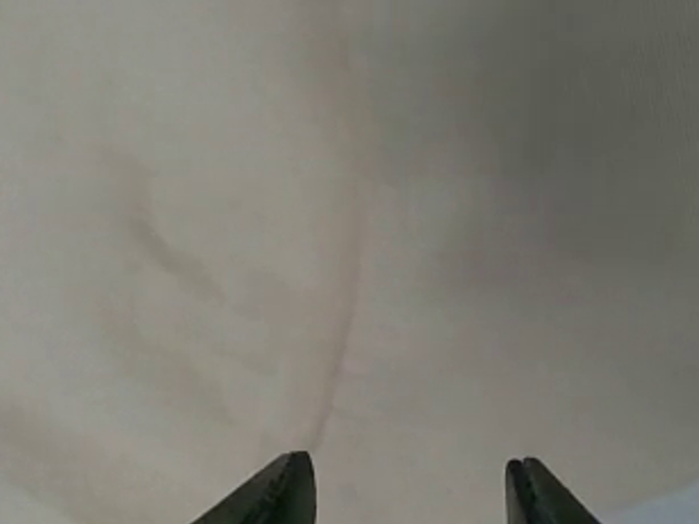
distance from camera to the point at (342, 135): 8.6 inches
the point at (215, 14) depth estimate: 8.4 inches
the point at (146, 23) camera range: 8.7 inches
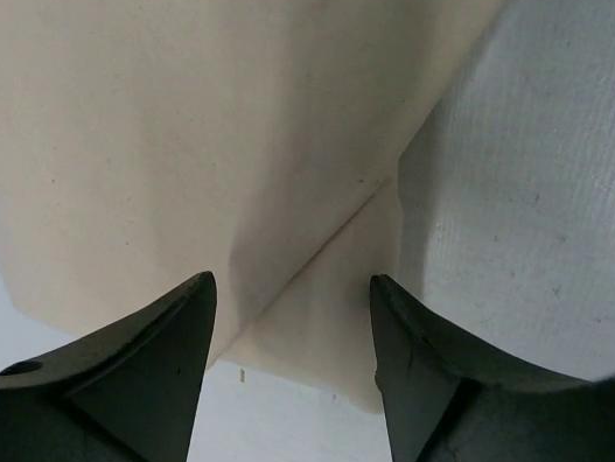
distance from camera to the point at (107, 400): 2.9 inches
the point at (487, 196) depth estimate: 7.5 inches
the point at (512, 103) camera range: 6.9 inches
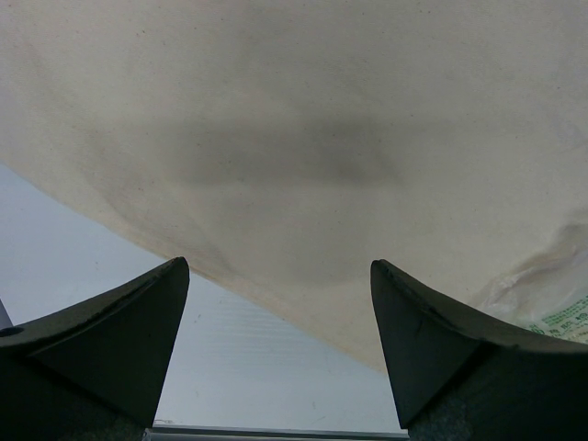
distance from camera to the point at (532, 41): 6.4 inches
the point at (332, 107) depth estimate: 7.0 inches
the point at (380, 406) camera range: 11.3 inches
